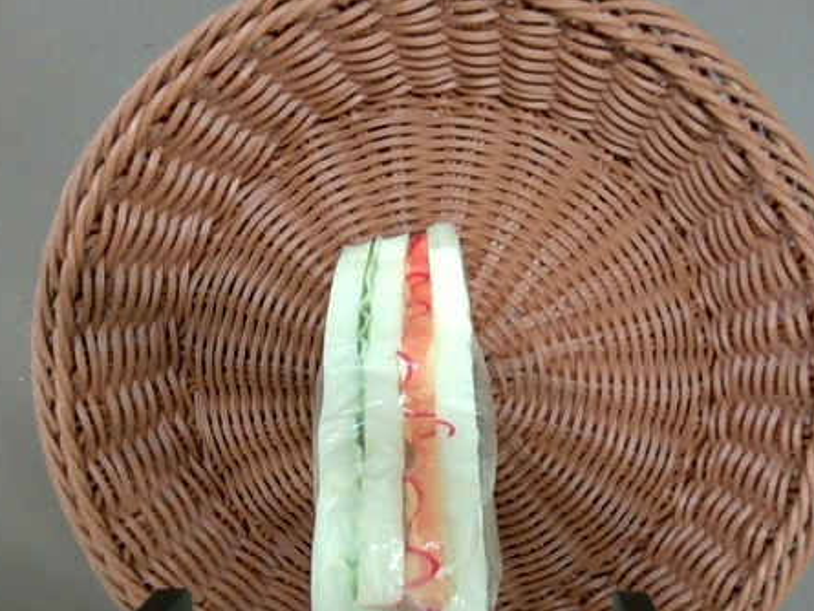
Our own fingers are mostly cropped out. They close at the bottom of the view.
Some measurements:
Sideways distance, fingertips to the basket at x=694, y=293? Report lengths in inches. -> My estimate is 4.2 inches to the right.
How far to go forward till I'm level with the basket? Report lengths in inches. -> Something like 5.2 inches.
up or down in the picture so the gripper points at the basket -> Up in the wrist-cam view.
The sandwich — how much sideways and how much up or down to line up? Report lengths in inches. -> I'd say 0.2 inches to the left and 0.6 inches up.
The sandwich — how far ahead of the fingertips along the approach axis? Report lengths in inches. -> Roughly 1.7 inches ahead of the tips.
